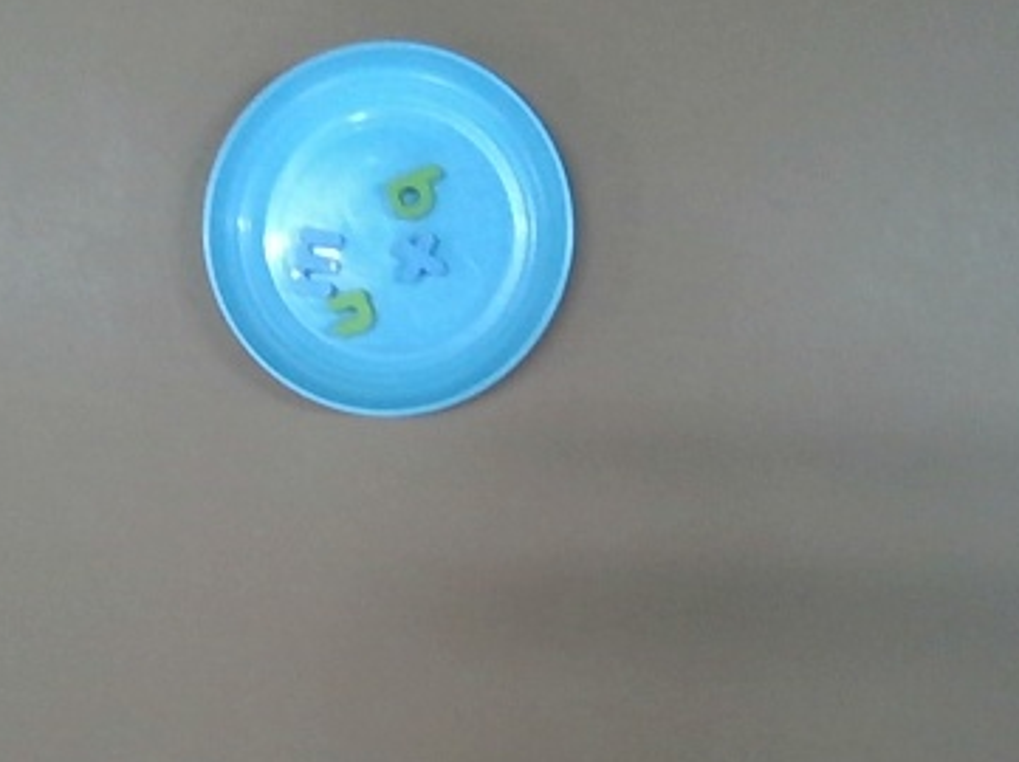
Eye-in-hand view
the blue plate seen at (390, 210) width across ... 19.9 cm
